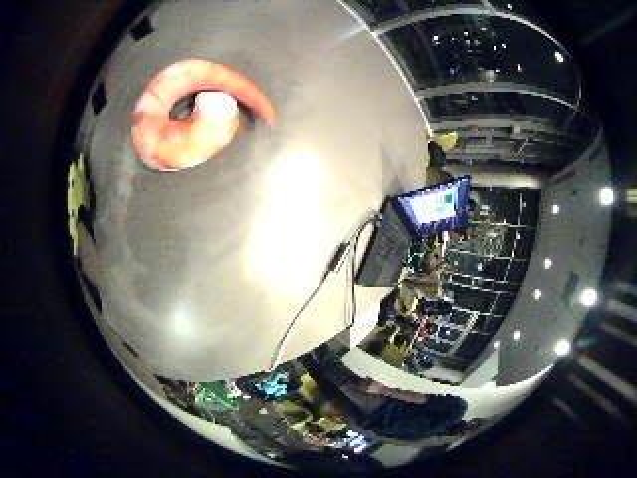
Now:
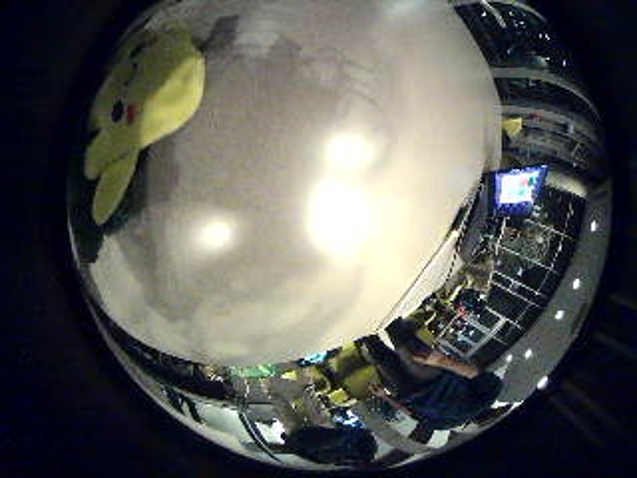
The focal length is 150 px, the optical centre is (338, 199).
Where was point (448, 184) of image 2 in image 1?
[296, 229]
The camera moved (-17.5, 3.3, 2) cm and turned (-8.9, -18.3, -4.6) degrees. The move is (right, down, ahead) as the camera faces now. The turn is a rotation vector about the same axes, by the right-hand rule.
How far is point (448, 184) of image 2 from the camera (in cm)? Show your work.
In image 1: (296, 229)
Lens distortion: too large to triangulate
Depth ≈ 21.3 cm
